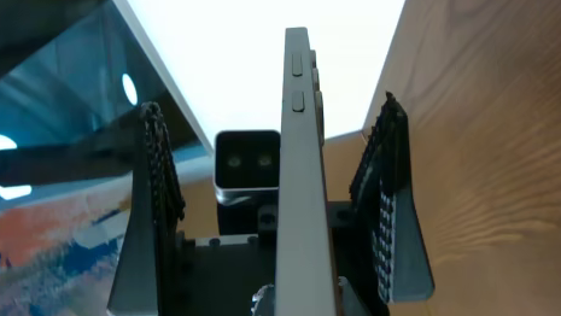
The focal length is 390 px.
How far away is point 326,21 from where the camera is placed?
55.0cm

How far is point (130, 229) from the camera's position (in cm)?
13.8

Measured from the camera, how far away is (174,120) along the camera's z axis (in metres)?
0.798

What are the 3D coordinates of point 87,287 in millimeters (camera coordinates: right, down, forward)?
(-395, 267, 806)

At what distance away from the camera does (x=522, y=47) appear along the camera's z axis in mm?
345

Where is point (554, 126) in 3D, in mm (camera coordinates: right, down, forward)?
(239, -28, 330)

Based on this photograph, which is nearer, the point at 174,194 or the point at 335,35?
the point at 174,194

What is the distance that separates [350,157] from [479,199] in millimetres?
445

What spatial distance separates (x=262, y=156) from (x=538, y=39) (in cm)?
26.3

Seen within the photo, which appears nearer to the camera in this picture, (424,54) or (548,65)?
(548,65)

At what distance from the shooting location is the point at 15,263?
82.2cm

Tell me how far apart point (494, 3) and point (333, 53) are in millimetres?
283

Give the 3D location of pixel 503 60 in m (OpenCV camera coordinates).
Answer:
(0.218, -0.095, 0.375)

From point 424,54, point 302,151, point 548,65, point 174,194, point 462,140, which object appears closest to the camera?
point 302,151

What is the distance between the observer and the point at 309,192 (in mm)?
91

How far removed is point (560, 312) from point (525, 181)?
0.140 meters

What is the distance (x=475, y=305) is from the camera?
57.2 cm

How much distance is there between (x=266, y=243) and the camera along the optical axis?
0.195 meters

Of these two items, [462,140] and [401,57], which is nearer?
[462,140]

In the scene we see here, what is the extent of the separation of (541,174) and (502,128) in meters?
0.064

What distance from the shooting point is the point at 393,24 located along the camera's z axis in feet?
1.937

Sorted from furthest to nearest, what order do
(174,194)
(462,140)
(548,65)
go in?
(462,140) > (548,65) > (174,194)

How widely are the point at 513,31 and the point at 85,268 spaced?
85.1cm
